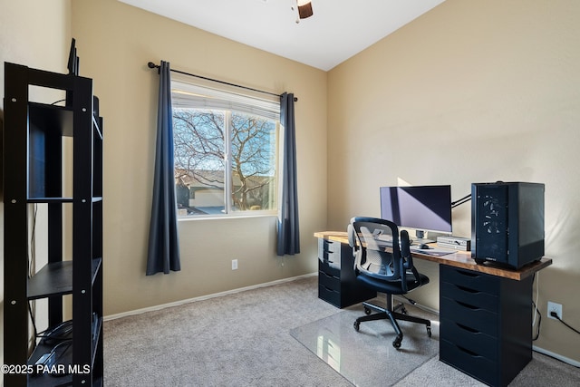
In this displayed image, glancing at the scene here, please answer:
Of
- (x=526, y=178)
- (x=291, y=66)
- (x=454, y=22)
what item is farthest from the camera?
(x=291, y=66)

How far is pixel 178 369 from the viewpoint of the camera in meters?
1.80

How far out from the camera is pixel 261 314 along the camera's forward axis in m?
2.60

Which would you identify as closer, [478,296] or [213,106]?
[478,296]

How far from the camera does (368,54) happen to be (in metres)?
3.27

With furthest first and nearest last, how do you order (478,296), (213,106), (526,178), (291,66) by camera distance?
(291,66), (213,106), (526,178), (478,296)

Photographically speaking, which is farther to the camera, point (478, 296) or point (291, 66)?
point (291, 66)

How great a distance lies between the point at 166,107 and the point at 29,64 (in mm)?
1343

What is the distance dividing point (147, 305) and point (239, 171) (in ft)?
5.54

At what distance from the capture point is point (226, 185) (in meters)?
3.20

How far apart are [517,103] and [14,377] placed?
3156 mm

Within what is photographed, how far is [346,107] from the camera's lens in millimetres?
3596

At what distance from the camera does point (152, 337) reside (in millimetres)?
2191

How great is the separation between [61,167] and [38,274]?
0.54 meters

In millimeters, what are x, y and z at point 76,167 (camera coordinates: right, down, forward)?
(-747, -92, 957)

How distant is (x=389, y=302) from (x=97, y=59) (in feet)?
10.8

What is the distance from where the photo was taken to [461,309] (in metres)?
1.80

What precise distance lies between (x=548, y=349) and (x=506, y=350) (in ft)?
2.11

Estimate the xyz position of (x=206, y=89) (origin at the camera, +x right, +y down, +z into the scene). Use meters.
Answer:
(-0.91, -1.13, 2.95)

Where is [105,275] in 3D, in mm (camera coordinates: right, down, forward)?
(-1671, 739, 2475)

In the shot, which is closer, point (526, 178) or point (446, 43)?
point (526, 178)

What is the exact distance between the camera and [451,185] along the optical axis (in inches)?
98.3

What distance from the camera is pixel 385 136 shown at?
10.1 ft
